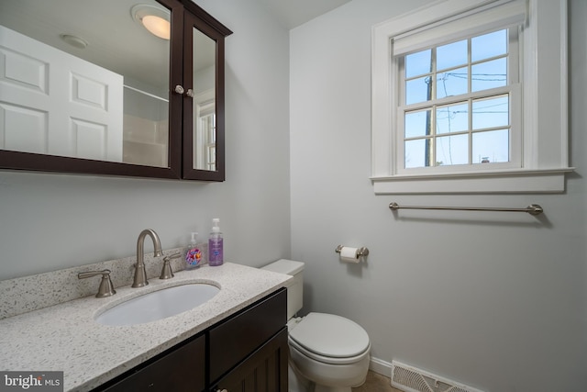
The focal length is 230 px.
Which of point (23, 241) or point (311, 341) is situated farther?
point (311, 341)

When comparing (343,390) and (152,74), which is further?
(343,390)

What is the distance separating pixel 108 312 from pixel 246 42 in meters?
1.61

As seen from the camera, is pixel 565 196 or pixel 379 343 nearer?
pixel 565 196

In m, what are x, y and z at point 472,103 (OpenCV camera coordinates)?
(1.06, -0.55, 1.34)

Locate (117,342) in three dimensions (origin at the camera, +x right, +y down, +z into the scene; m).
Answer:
(-0.42, 0.35, 0.54)

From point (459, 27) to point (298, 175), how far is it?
134 cm

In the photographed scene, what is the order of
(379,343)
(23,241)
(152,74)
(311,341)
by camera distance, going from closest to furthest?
1. (23,241)
2. (152,74)
3. (311,341)
4. (379,343)

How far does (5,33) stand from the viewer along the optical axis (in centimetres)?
66

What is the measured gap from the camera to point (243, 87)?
1.46 metres

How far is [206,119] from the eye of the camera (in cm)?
116

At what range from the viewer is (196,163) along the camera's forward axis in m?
1.10

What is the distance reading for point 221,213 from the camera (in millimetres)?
1323

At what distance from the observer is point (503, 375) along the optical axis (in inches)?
47.4

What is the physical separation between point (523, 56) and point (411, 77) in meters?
0.54

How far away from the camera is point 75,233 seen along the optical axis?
806 mm

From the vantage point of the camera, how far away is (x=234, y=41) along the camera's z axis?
1.40 meters

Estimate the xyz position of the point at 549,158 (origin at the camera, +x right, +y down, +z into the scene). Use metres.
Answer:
(1.24, -0.18, 1.09)

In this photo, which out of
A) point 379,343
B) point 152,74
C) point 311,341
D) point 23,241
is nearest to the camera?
point 23,241

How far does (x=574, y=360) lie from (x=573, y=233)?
601mm

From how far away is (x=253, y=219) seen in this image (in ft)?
5.04

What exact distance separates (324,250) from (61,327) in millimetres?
1415

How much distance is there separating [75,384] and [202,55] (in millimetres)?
1273
